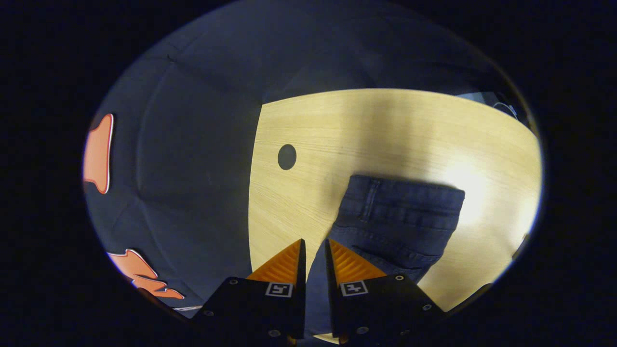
At which pixel can you see a wooden table, and how far away, in m? Write "None" for anything that's not in the picture.
=> (361, 130), 0.21 metres
Find the dark jeans. Give the pixel, then the depth in m. Write "None" for anything that's not in the picture.
=> (400, 217), 0.17 metres
